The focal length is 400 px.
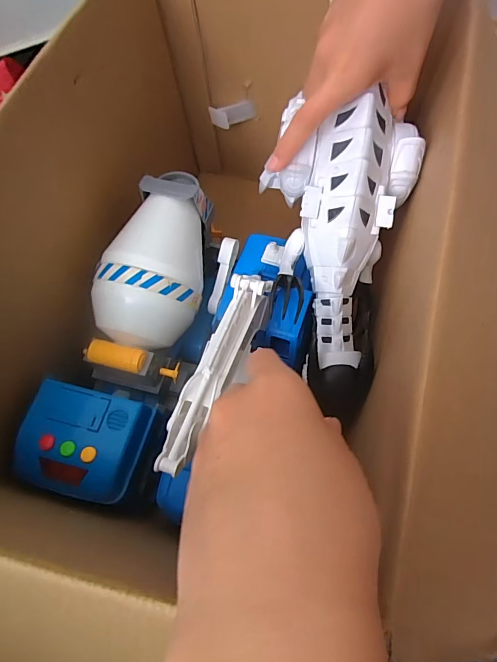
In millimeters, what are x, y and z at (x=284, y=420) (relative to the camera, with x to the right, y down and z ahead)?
(12, 30, 131)

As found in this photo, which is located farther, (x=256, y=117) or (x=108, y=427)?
(x=256, y=117)

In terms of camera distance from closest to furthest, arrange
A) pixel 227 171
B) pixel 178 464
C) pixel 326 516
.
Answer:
pixel 326 516, pixel 178 464, pixel 227 171

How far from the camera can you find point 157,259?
1.064 feet

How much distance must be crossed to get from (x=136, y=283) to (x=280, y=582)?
26.5cm

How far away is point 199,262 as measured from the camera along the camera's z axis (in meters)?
0.357

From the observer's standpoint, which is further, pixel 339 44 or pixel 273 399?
pixel 339 44

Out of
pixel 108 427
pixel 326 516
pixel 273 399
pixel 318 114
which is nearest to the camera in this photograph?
pixel 326 516

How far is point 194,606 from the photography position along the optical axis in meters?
0.094

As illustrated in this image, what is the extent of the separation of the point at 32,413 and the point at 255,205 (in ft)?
1.186

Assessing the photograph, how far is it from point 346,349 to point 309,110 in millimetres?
172

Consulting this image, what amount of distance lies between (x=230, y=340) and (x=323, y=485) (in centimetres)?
17.1

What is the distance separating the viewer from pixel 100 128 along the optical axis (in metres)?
0.362

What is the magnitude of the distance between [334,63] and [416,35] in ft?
0.161

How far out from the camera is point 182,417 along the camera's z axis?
0.251 meters

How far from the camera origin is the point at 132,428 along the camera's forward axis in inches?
11.85

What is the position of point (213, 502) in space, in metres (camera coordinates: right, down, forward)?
(-0.010, 0.049, 0.115)

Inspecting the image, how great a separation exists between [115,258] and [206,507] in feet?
0.827

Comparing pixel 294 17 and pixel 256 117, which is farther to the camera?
pixel 256 117

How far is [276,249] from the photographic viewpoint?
37.5 centimetres

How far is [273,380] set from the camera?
0.152 meters

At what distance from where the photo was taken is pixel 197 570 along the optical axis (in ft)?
0.333

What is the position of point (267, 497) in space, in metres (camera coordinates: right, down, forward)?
(0.005, 0.044, 0.104)
